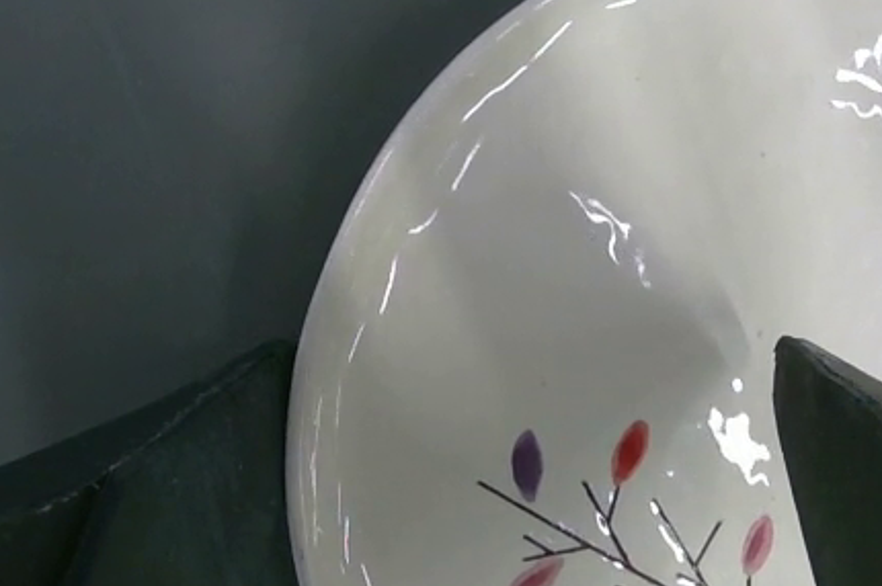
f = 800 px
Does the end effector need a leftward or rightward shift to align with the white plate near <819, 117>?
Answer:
Right.
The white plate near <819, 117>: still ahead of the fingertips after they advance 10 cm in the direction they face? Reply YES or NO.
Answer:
NO.
